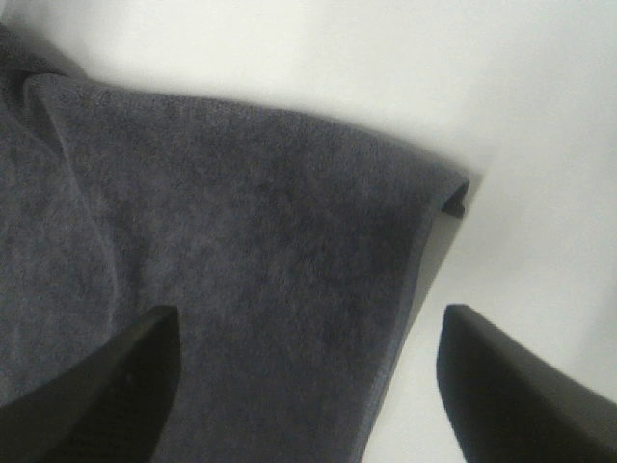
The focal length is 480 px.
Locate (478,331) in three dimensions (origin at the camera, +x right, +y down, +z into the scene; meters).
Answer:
(0.036, 0.024, 0.102)

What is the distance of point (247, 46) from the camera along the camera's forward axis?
0.749 feet

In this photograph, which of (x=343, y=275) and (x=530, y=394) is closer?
(x=530, y=394)

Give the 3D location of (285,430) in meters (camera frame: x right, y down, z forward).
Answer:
(-0.012, 0.112, 0.251)

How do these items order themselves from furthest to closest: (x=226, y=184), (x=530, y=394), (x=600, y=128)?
(x=226, y=184), (x=600, y=128), (x=530, y=394)

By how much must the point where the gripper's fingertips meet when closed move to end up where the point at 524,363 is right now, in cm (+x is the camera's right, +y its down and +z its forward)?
(4.0, -0.4, -3.0)

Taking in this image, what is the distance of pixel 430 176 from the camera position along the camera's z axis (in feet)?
0.672

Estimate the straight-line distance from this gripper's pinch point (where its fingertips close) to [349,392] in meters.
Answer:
0.128

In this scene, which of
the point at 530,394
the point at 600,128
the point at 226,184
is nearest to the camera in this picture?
the point at 530,394

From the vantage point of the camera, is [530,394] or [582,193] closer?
[530,394]

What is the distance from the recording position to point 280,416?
0.824 feet

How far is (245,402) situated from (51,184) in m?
0.167

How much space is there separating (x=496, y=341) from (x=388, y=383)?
13.8 cm

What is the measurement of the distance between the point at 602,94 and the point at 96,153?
0.790ft

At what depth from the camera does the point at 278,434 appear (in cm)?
25.3

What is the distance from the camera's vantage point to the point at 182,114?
244mm

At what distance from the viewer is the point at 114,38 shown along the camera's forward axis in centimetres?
25.2

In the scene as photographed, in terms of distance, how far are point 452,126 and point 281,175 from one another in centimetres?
8.1

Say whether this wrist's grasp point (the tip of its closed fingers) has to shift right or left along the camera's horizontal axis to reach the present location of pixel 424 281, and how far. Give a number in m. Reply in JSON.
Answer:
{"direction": "right", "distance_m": 0.051}

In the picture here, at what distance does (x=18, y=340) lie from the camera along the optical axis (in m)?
0.314

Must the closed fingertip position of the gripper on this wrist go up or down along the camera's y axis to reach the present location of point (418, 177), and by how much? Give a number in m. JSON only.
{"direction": "up", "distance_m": 0.047}

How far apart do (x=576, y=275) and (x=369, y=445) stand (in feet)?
0.408

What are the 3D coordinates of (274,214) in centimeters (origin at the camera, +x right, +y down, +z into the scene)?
(-1.7, 0.0, 23.4)

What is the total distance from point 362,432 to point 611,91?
182 millimetres

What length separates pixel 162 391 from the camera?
0.107 metres

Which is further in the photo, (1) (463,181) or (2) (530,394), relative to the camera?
(1) (463,181)

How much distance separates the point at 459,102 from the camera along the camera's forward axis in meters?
0.200
